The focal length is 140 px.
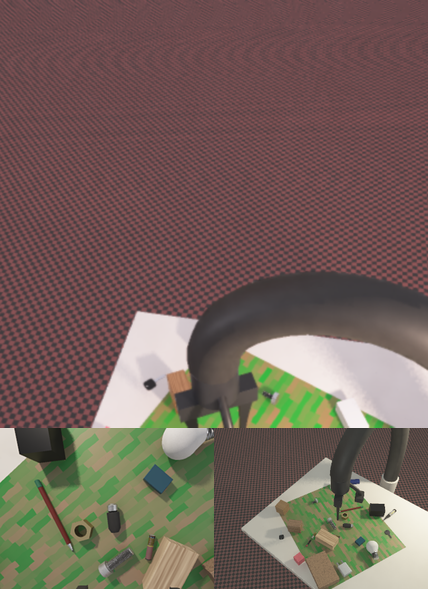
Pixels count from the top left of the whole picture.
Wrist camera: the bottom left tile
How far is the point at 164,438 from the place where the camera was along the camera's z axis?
200 millimetres

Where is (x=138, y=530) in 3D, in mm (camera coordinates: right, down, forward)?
(56, 39, 243)

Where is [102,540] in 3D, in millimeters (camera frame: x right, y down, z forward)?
(-7, 58, 254)

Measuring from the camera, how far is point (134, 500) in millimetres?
242

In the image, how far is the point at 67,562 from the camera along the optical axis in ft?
0.876

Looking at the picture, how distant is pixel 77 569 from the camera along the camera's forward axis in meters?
0.264

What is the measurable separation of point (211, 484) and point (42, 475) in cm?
28.3

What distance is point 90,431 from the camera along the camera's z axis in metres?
0.252

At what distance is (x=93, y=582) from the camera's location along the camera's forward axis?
10.23 inches

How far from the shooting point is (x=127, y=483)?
0.799ft

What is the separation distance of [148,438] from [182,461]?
6.6 centimetres

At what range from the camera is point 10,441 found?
27.6 cm

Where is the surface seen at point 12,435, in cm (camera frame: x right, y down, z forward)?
(-15.1, -11.6, 27.5)

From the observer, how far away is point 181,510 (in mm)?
229
